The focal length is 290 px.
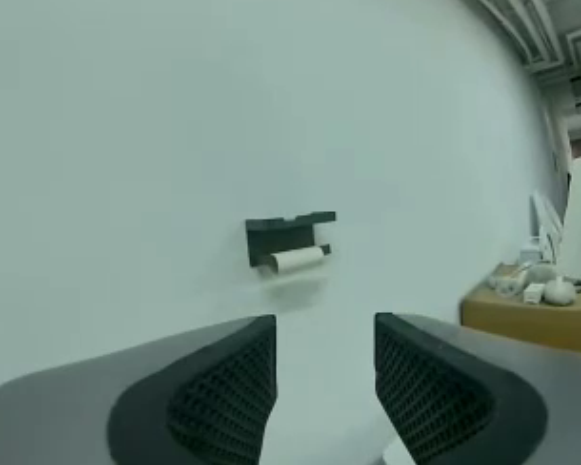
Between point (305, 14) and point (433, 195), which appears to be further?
point (433, 195)

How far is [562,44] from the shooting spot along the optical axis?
2070mm

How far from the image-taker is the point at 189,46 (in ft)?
1.68

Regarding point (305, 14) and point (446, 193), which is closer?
point (305, 14)

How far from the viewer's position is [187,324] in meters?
0.54

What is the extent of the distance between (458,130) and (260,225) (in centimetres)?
113.4

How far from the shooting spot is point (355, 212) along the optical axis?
770 mm

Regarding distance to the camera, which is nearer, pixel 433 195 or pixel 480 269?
pixel 433 195

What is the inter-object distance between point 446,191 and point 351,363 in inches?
30.18

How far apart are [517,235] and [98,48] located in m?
2.35

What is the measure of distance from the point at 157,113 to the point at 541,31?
342.9 cm

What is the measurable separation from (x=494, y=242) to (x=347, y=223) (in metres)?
1.17

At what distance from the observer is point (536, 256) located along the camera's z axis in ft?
4.39

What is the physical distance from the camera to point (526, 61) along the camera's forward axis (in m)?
2.38

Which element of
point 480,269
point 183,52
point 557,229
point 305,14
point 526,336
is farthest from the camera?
point 557,229

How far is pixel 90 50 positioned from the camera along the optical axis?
1.365 feet

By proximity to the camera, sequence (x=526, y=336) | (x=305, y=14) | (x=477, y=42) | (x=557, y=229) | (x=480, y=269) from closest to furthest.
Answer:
(x=305, y=14) < (x=526, y=336) < (x=480, y=269) < (x=477, y=42) < (x=557, y=229)

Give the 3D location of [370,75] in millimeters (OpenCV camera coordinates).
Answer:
(255, -506, 810)

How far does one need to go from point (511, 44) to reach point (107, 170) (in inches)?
149.28

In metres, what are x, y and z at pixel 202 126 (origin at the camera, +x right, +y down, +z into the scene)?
(-0.179, -0.206, 0.541)

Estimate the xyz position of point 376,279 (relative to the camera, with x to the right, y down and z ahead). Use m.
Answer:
(0.247, 0.141, 0.823)

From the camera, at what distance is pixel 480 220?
127.8cm

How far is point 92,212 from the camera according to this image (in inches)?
17.68
